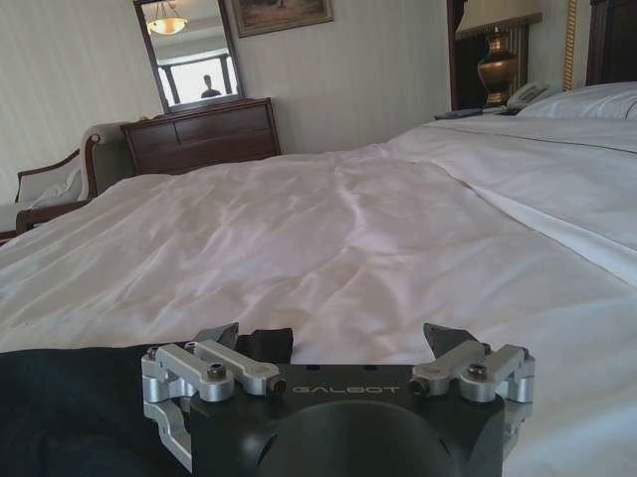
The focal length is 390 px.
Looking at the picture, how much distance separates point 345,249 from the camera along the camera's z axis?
606 mm

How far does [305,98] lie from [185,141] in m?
1.099

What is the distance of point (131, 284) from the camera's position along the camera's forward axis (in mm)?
597

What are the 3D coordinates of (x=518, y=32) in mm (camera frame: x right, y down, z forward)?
(1154, -1191, 2192)

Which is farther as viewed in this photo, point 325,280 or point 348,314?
point 325,280

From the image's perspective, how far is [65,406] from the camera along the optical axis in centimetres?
32.1

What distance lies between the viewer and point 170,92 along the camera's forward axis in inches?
129.09

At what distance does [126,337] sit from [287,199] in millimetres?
534

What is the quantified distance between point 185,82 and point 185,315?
326.5 centimetres

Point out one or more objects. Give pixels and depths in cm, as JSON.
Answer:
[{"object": "cloth", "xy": [80, 397], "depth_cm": 32.4}]

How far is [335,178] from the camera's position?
1099 mm

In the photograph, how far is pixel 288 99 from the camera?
3385 mm

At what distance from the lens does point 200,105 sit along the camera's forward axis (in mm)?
3333

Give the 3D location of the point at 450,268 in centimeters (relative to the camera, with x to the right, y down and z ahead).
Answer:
(16.0, 3.2, 46.0)

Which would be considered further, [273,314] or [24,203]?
[24,203]

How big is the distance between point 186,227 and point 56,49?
3.331m

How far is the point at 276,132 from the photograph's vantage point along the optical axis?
3.026 metres

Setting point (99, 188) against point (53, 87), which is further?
point (53, 87)
